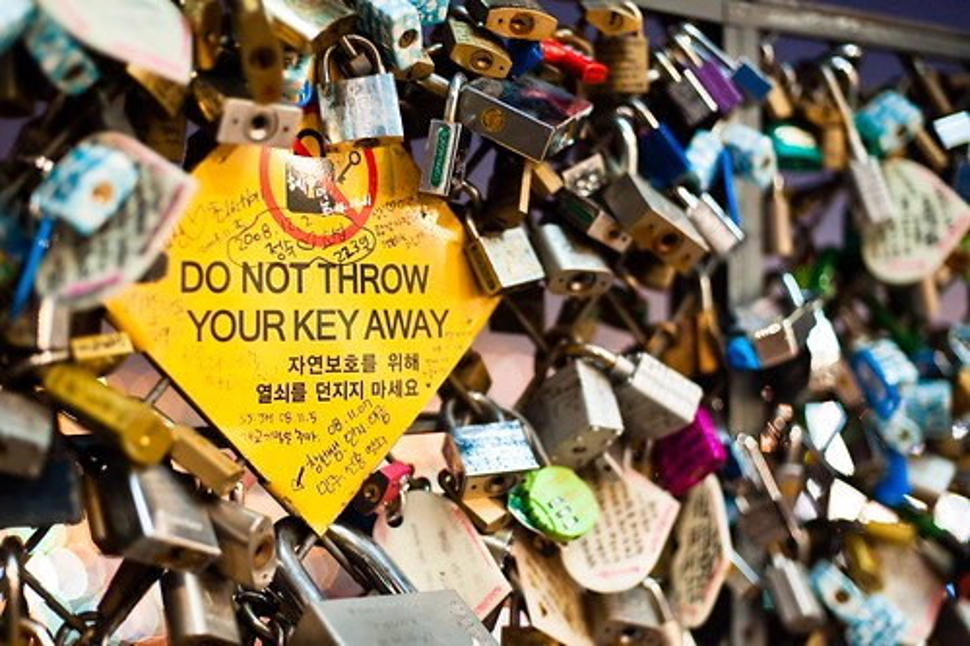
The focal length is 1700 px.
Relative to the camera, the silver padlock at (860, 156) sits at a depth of 35 inches.
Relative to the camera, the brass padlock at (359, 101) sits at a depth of 27 inches.
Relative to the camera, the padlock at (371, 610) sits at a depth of 26 inches.
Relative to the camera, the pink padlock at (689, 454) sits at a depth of 31 inches.
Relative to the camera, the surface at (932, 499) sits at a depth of 35 inches.
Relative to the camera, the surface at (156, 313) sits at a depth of 26 inches.
